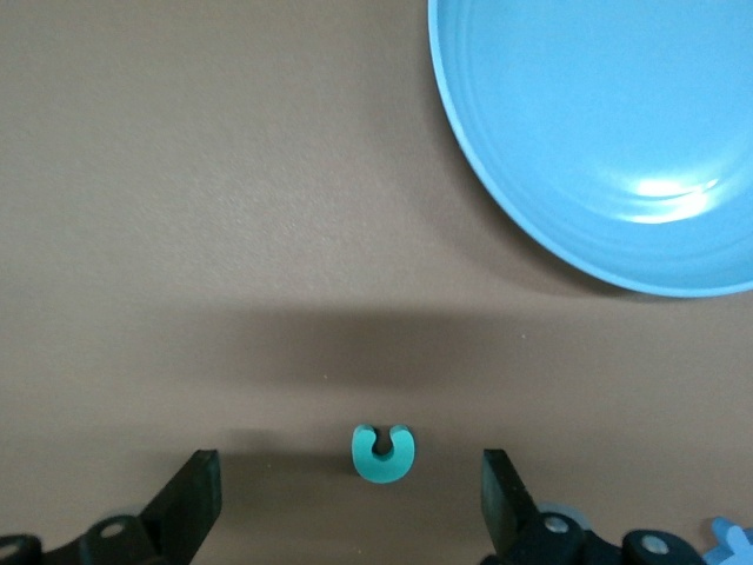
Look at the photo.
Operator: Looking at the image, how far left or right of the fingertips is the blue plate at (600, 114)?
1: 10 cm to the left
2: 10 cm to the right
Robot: 2
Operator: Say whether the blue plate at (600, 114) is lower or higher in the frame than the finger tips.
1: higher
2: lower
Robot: 1
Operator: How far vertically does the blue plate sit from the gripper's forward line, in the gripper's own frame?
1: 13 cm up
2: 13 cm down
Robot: 1
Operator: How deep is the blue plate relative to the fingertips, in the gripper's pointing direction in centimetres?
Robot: 4 cm
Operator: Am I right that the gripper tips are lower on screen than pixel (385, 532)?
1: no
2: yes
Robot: 1
